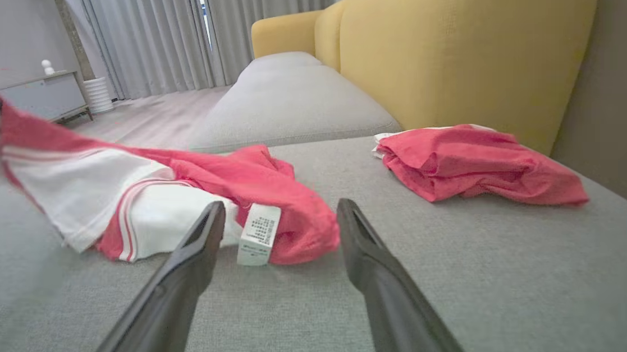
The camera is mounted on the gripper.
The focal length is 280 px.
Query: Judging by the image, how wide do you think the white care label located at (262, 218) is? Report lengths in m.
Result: 0.025 m wide.
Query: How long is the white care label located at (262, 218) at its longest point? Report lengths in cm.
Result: Looks like 5.2 cm.
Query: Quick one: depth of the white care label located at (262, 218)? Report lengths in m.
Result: I'd say 0.222 m.
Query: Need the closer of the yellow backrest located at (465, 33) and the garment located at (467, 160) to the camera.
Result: It's the garment.
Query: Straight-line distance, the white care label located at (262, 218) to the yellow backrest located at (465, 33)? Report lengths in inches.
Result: Straight line: 21.1 in.
